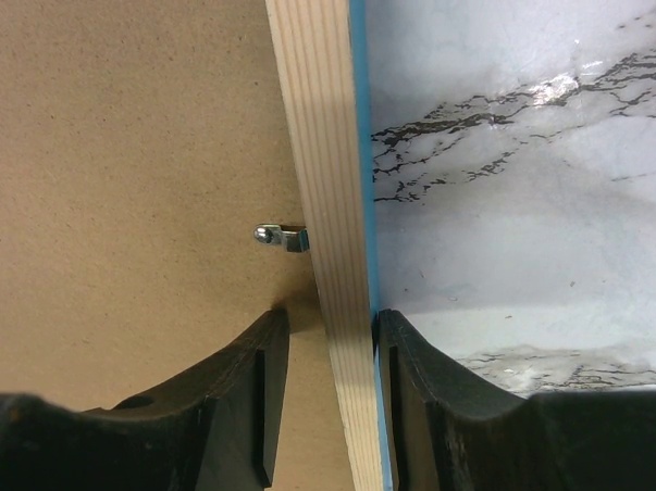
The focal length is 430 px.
The separation between the fingertips and the small metal clip measures 3.3 centimeters.
